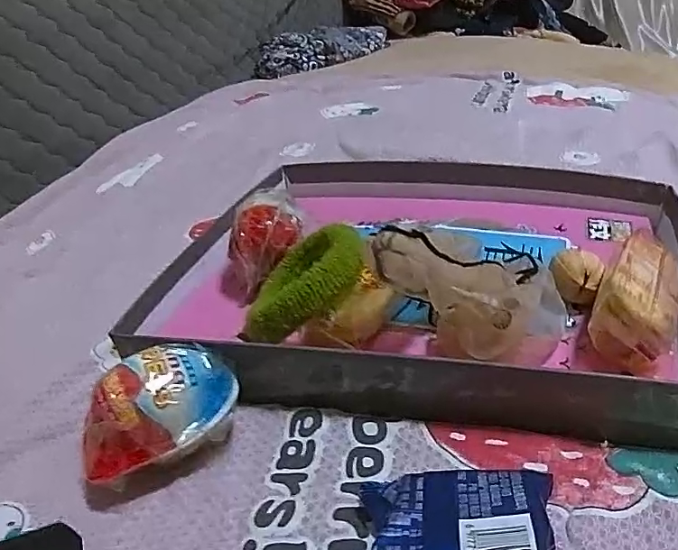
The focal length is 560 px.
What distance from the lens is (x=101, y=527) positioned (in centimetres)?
20.3

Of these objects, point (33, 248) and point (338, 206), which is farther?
point (33, 248)

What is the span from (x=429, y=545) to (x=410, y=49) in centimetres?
139.7

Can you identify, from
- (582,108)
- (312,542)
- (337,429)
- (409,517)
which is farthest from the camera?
(582,108)

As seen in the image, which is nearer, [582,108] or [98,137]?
[582,108]

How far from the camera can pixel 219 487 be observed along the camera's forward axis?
0.216 m

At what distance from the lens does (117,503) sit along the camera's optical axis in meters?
0.214

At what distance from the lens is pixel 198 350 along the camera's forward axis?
0.800ft

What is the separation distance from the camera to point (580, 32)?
1.856m

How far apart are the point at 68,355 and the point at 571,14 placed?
2178mm

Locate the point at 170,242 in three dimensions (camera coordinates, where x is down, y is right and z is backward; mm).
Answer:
(-32, -137, -438)

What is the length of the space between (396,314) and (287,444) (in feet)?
0.317

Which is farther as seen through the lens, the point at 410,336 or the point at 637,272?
the point at 410,336

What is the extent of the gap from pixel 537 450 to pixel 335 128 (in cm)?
47.3

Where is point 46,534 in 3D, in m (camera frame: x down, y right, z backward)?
(0.069, -0.094, -0.140)

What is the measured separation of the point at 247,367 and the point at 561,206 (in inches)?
10.24

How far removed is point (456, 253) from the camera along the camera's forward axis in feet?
0.729

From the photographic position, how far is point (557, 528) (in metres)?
0.166

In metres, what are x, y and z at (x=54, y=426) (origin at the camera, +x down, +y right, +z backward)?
(0.068, -0.159, -0.267)

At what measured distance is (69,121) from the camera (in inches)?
31.81

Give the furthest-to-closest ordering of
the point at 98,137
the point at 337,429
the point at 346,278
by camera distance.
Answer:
1. the point at 98,137
2. the point at 346,278
3. the point at 337,429

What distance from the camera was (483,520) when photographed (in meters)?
0.148

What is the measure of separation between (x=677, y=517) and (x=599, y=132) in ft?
1.504
